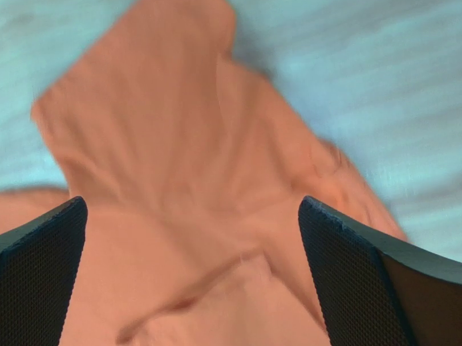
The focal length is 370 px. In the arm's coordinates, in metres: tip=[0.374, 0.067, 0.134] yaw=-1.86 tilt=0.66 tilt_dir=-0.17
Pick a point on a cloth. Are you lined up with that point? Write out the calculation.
Cloth: pixel (191, 158)
Going straight down, the gripper lands at: (212, 145)
Gap right in the image ≈ -0.015 m
Gap up in the image ≈ -0.010 m
Image right, in the arm's axes = (cos(yaw), sin(yaw)) = (cos(-1.86), sin(-1.86)) = (-0.285, -0.958)
Image up, in the arm's axes = (-sin(yaw), cos(yaw)) = (0.958, -0.285)
Move = gap right · image right + gap up · image up = -0.015 · (-0.285, -0.958) + (-0.010) · (0.958, -0.285) = (-0.005, 0.017) m
Target = tip + move = (0.374, 0.067) + (-0.005, 0.017) = (0.369, 0.084) m
Length of the move = √((-0.005)² + 0.017²) = 0.018 m
Lined up (within 0.02 m)? 0.018 < 0.02, so yes
